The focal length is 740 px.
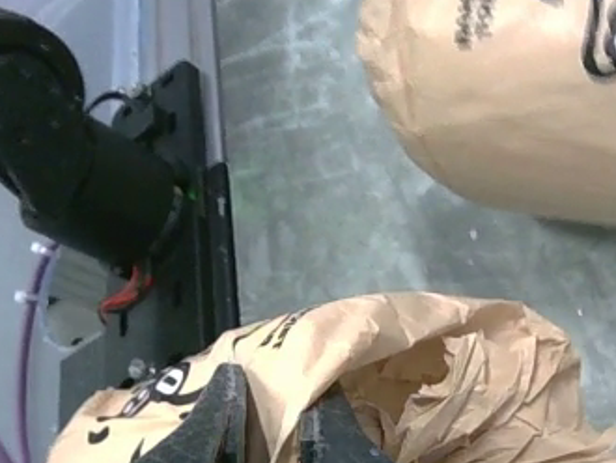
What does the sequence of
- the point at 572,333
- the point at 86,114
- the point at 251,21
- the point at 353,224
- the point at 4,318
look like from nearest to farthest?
1. the point at 572,333
2. the point at 353,224
3. the point at 86,114
4. the point at 251,21
5. the point at 4,318

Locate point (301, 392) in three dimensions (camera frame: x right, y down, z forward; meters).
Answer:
(-0.001, 0.027, 0.121)

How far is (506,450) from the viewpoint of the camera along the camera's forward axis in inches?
5.62

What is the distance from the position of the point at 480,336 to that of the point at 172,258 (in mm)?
239

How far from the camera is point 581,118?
0.174 meters

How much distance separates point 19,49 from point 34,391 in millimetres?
209

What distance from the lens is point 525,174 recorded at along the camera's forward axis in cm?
19.7

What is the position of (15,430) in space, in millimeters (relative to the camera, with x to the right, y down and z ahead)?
(-168, 114, 414)

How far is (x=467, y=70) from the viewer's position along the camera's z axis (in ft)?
0.620

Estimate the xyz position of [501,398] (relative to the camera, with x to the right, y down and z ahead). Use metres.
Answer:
(0.039, 0.034, 0.145)

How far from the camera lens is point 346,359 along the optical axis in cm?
12.5

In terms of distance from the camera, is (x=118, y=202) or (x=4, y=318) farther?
(x=4, y=318)

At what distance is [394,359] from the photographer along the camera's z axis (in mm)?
142

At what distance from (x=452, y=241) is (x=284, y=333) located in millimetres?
155

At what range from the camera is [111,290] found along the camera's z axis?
39.4 centimetres

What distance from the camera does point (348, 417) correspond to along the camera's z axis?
112 mm

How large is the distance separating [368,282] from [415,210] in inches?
1.38

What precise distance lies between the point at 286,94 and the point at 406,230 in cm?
12.1

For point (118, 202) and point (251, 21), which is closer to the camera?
point (118, 202)

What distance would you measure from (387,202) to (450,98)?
11.6 cm

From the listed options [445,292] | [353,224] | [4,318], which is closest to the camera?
[445,292]

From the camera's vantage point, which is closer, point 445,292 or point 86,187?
point 445,292

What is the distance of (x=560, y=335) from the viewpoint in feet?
0.520
